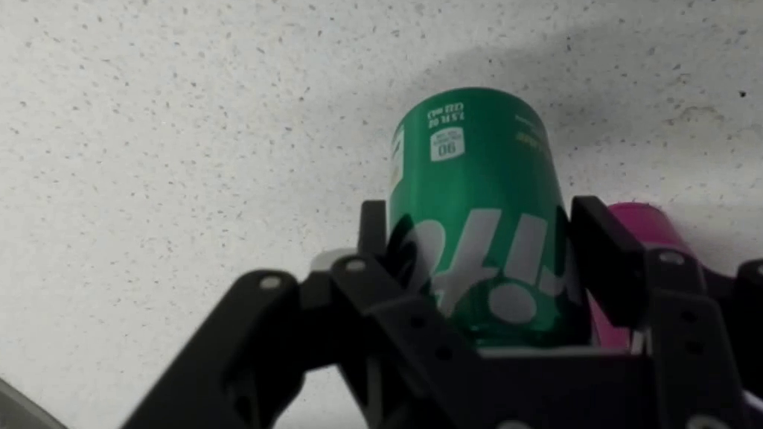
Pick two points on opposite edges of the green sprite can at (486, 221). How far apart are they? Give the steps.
True size ≈ 4.7 cm
Edges: (410, 237), (562, 207)
Size in the image = sqrt((562 - 410)^2 + (237 - 207)^2) = 155 px
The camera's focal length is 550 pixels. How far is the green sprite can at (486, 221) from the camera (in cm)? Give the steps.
Depth = focal length * true size / size in the image = 550 * 4.7 / 155 = 16.7 cm
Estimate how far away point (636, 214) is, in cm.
29.6
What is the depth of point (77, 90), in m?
0.27
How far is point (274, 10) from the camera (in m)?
0.24
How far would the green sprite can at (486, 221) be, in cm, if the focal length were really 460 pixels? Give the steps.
Depth = focal length * true size / size in the image = 460 * 4.7 / 155 = 13.9 cm
